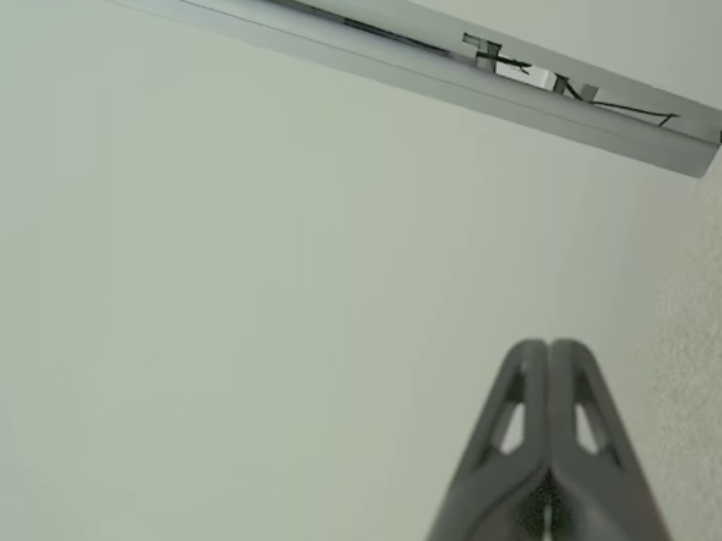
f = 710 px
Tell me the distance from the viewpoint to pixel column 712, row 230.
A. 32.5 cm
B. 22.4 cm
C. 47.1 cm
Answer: A. 32.5 cm
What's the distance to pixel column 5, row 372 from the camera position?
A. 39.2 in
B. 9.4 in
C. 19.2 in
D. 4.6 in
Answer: A. 39.2 in
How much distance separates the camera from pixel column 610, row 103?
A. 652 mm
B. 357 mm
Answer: A. 652 mm
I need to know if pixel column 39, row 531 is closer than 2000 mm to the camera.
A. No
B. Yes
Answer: B. Yes
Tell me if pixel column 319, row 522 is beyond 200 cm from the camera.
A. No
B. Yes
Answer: A. No
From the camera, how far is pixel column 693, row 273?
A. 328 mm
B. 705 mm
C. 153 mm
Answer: A. 328 mm
